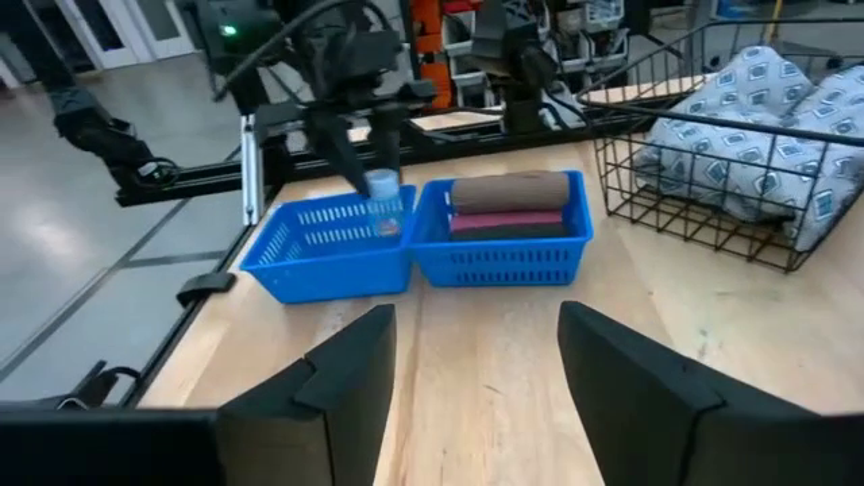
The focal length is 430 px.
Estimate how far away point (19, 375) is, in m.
1.68
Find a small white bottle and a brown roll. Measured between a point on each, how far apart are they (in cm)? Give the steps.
Small white bottle: pixel (382, 177), depth: about 41.3 cm
Brown roll: pixel (520, 191), depth: about 39.4 cm
Difference across the image: about 12.8 cm
Depth difference = 41.3 - 39.4 = 1.9 cm
Straight-line distance = sqrt(difference across the image^2 + depth difference^2) = sqrt(12.8^2 + 1.9^2) = 12.9 cm
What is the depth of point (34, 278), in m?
2.25
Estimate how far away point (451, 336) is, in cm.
35.0
